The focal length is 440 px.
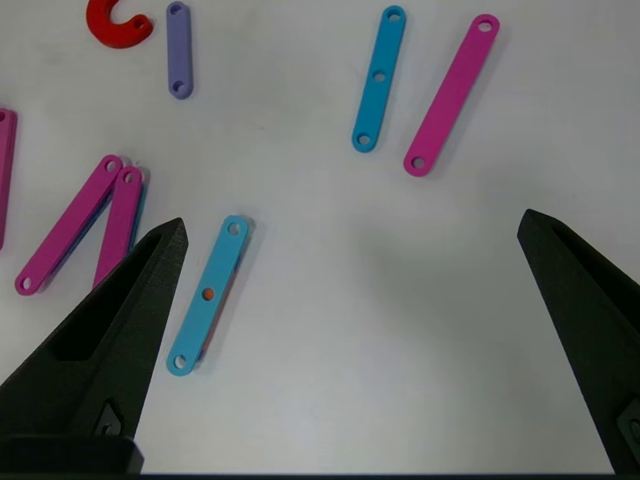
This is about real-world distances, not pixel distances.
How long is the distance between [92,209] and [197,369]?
15.0 centimetres

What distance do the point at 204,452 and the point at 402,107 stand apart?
0.284 m

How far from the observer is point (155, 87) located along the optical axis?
1.187 feet

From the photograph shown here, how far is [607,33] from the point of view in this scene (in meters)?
0.308

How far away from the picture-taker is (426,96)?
32.1cm

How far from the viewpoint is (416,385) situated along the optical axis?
28.3 cm

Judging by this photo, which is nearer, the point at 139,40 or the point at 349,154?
the point at 349,154

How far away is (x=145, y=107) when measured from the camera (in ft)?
1.179

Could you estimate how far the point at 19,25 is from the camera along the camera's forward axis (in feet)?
1.310

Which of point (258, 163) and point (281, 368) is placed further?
point (258, 163)

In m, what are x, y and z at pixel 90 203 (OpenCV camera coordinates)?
(-0.180, -0.028, 0.338)

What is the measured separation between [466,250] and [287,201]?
132mm

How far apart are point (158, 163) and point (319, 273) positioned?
0.159m

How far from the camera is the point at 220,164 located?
338 millimetres

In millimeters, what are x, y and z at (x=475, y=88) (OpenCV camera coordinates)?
(113, -110, 316)

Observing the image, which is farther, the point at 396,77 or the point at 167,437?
the point at 396,77

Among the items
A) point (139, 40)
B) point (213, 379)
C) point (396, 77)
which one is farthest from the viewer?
point (139, 40)

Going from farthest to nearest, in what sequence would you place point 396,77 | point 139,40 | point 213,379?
point 139,40 → point 396,77 → point 213,379

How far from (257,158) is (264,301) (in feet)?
0.358

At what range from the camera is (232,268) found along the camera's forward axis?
308mm

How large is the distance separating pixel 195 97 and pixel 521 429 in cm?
33.6

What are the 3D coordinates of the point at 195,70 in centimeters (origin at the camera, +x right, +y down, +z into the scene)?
(-10.3, -14.0, 35.9)

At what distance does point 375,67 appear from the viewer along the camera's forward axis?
12.75 inches
